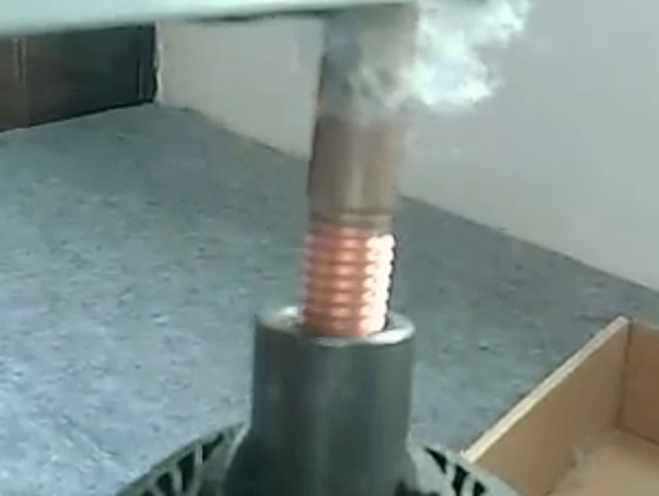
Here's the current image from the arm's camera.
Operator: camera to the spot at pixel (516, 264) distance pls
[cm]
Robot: 54.3 cm
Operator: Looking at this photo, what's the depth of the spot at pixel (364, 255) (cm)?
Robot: 10.4 cm
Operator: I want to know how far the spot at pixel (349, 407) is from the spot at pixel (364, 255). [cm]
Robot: 1.6 cm
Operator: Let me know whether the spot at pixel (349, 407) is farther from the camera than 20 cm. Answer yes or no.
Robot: No
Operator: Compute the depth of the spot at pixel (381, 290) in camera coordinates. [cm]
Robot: 10.7 cm
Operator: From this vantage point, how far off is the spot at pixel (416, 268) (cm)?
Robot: 53.6 cm
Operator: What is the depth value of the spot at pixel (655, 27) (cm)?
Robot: 48.3 cm
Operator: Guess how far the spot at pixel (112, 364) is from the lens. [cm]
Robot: 43.4 cm
